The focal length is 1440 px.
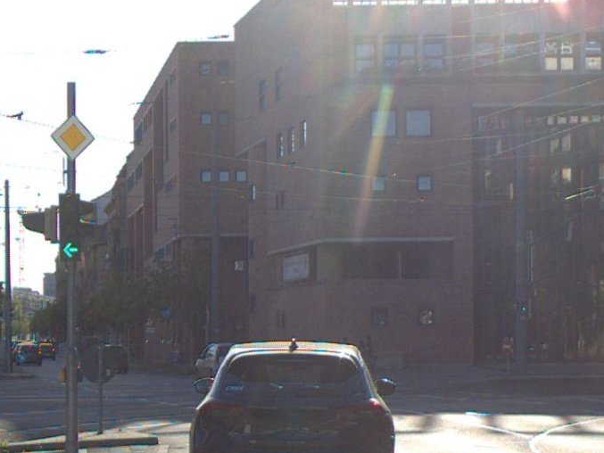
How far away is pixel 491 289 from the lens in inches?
2934

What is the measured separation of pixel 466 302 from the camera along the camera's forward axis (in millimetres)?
74503

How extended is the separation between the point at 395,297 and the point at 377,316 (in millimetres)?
1332

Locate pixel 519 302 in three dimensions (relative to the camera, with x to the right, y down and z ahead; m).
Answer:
(10.08, 3.36, 66.53)

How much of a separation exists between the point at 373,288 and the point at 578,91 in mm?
14387

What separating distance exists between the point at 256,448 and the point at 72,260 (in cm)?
732

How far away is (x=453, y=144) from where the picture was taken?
75.1 meters

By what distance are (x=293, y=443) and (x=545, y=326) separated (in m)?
62.6

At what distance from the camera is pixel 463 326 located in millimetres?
74412

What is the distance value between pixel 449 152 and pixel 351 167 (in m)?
5.07

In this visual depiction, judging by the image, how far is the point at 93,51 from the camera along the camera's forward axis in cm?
2369

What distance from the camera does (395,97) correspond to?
75.3m

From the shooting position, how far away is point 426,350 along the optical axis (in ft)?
244

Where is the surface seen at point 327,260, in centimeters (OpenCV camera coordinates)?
(137, 175, 7628)

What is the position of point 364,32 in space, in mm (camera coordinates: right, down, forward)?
(3260, -9588, 75706)

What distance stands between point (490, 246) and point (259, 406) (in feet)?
212

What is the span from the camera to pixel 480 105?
75.2 m

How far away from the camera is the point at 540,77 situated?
7574cm
